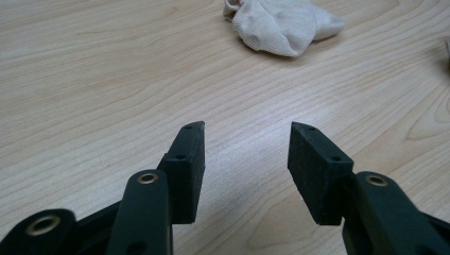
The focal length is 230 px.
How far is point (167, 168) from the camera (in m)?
0.072
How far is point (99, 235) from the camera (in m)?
0.062
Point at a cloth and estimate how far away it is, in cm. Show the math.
Pixel: (278, 24)
Opposite edges: (234, 28), (342, 28)
Size in pixels = 342 - 234 = 108 px
True size ≈ 9.9 cm
Depth = focal length · true size / size in pixels = 230 · 9.9 / 108 = 21.1 cm
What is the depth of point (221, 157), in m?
0.145
